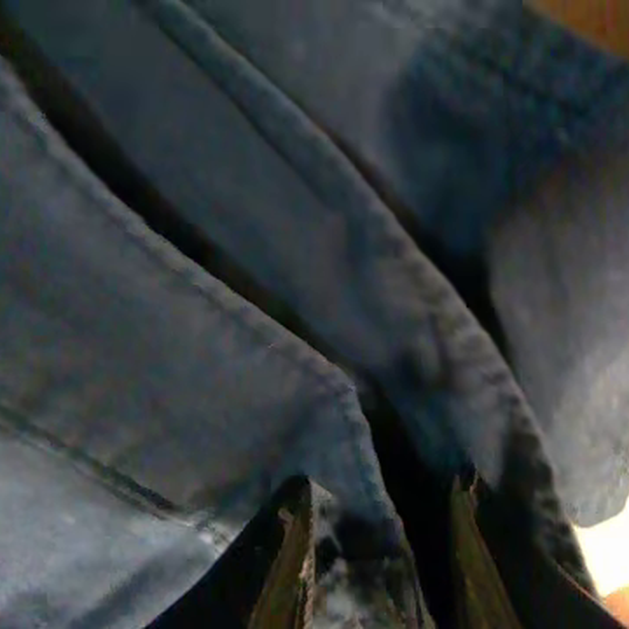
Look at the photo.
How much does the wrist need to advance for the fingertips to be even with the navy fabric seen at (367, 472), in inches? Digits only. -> 0.7
